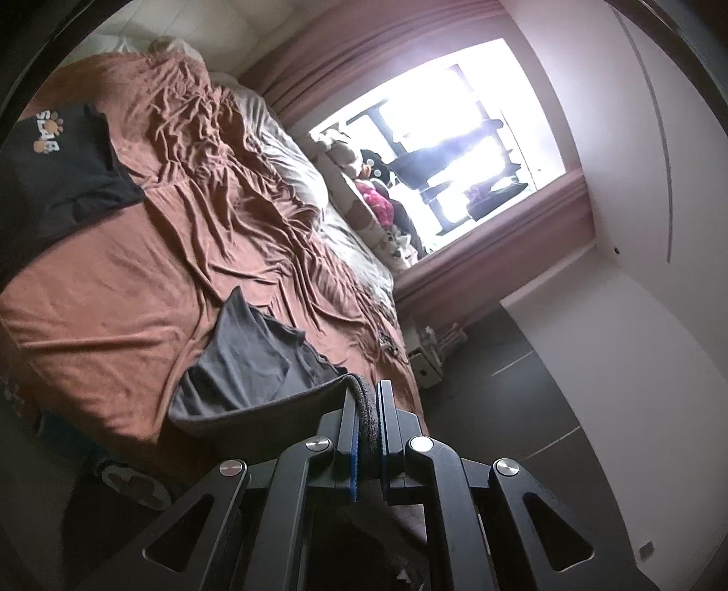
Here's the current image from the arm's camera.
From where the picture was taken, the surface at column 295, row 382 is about 0.5 m away.
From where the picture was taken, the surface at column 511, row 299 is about 2.2 m away.
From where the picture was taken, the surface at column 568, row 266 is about 2.0 m away.
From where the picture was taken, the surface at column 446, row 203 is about 2.4 m away.
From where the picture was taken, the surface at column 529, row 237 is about 1.9 m away.
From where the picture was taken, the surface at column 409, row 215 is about 2.1 m away.
